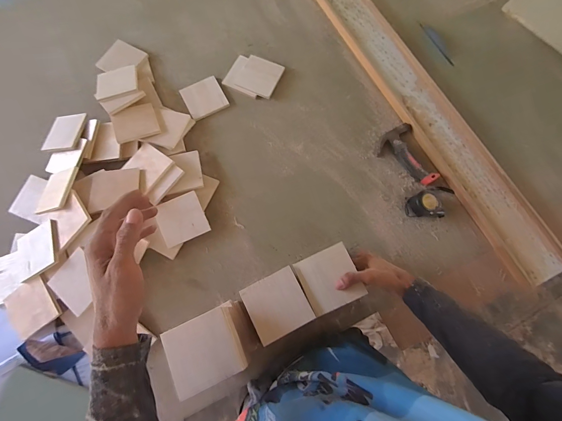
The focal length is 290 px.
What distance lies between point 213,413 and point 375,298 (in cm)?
104.1

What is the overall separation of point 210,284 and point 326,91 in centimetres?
56.1

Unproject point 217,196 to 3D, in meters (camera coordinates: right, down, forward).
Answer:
(-0.151, -0.034, 0.698)

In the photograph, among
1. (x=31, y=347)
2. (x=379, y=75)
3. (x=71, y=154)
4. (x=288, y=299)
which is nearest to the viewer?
(x=288, y=299)

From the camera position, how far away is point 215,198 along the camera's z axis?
696 millimetres

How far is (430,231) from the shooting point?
0.665 metres

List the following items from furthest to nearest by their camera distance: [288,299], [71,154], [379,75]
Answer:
1. [379,75]
2. [71,154]
3. [288,299]

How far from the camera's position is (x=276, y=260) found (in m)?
0.658

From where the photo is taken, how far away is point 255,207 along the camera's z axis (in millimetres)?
696

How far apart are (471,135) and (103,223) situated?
2.520ft

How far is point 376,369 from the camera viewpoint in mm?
452

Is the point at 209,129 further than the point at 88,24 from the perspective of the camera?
No

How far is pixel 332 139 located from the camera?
2.416ft

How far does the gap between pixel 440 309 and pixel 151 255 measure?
1.880 ft

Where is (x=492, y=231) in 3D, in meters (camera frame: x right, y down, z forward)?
(0.455, 0.045, 0.634)

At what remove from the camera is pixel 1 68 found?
0.788 metres

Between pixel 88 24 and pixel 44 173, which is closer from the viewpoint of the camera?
pixel 44 173

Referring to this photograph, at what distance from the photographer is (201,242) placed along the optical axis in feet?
2.193

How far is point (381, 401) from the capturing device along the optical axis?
14.06 inches

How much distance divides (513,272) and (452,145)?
0.309 meters

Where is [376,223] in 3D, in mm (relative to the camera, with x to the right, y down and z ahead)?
(218, 30, 672)

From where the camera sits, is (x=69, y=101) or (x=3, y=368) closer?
(x=3, y=368)

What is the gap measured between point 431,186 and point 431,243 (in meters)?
0.134
